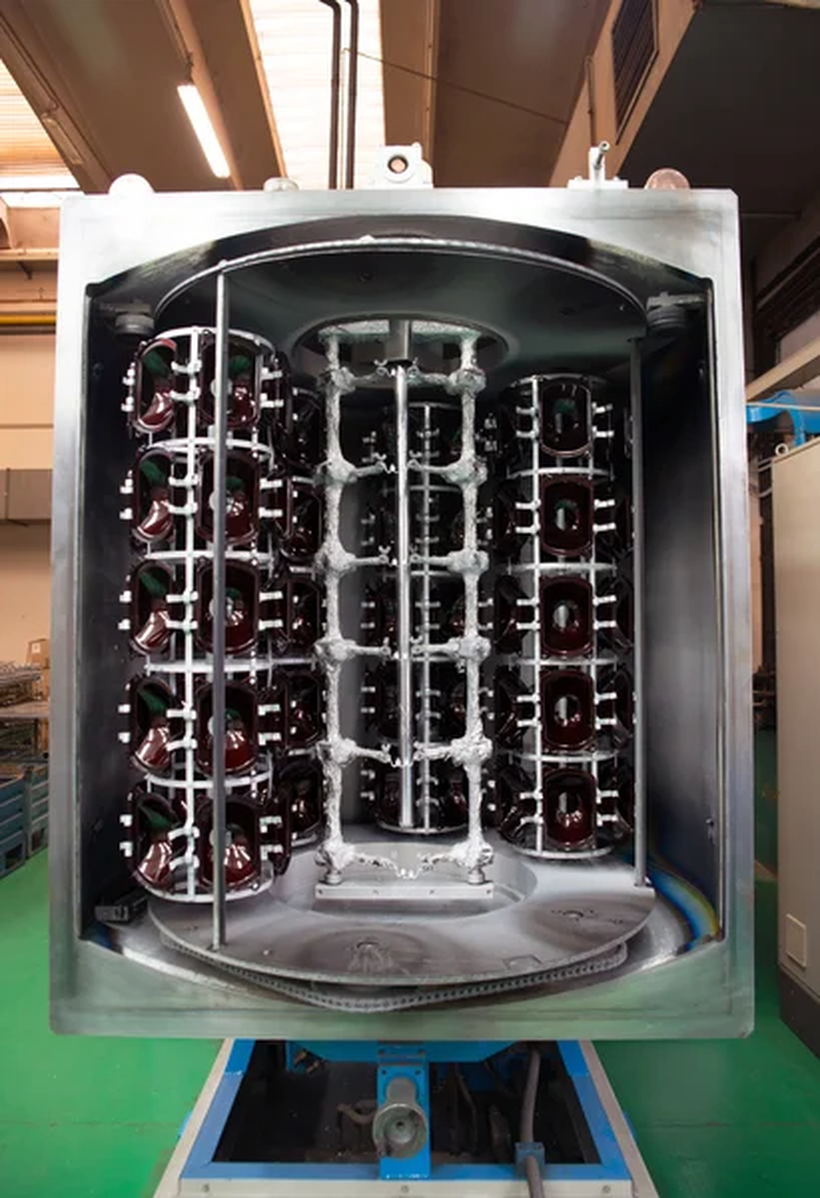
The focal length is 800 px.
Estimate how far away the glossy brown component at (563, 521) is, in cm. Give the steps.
Opposite edges: (566, 476), (566, 557)
True size ≈ 19.5 cm
Apparent size = 557 - 476 = 81 px
Depth = focal length * true size / apparent size = 800 * 19.5 / 81 = 192.6 cm
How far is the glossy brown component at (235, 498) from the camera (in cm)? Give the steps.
Opposite edges: (235, 450), (228, 544)
True size ≈ 19.3 cm
Apparent size = sqrt((235 - 228)^2 + (544 - 450)^2) = 94 px
Depth = focal length * true size / apparent size = 800 * 19.3 / 94 = 164.3 cm
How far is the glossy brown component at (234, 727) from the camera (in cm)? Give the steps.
Opposite edges: (229, 681), (229, 775)
True size ≈ 18.8 cm
Apparent size = 775 - 681 = 94 px
Depth = focal length * true size / apparent size = 800 * 18.8 / 94 = 160.0 cm
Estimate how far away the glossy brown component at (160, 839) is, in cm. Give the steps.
Opposite edges: (156, 792), (154, 889)
True size ≈ 19.8 cm
Apparent size = sqrt((156 - 154)^2 + (889 - 792)^2) = 97 px
Depth = focal length * true size / apparent size = 800 * 19.8 / 97 = 163.3 cm
